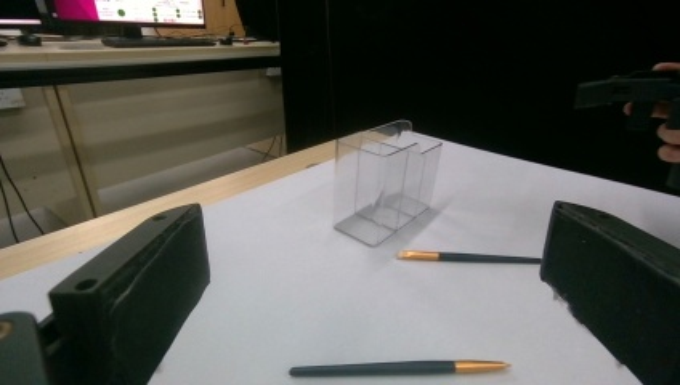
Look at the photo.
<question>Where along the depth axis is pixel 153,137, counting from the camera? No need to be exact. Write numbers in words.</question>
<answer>One thousand four hundred fifty-six millimetres</answer>
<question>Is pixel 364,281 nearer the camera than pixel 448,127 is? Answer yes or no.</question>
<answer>Yes</answer>
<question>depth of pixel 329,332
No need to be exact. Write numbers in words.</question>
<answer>Two hundred fifty-seven millimetres</answer>
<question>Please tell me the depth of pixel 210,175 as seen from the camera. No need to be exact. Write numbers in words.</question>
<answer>One thousand seven hundred fifty millimetres</answer>
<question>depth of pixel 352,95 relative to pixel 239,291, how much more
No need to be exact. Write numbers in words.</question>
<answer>One thousand one hundred ninety-two millimetres</answer>
